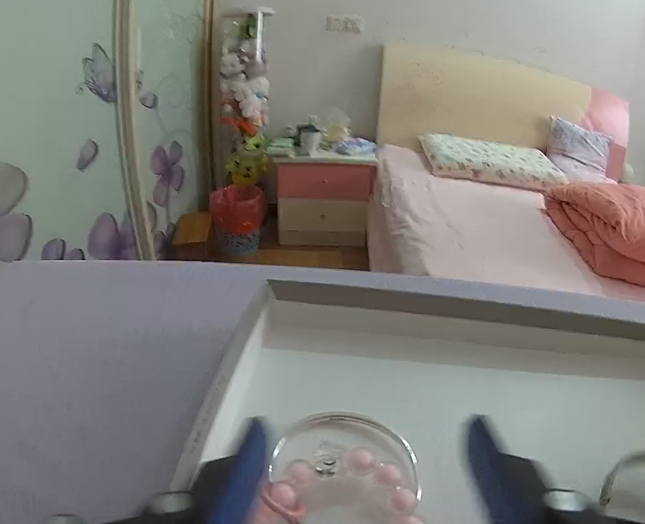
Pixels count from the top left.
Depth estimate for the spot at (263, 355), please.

23.6 centimetres

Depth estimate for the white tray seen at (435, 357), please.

23.4 centimetres

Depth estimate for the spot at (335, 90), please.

194.5 centimetres

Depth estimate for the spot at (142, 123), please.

131.1 centimetres

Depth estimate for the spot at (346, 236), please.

194.5 centimetres

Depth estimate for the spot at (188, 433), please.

18.6 centimetres

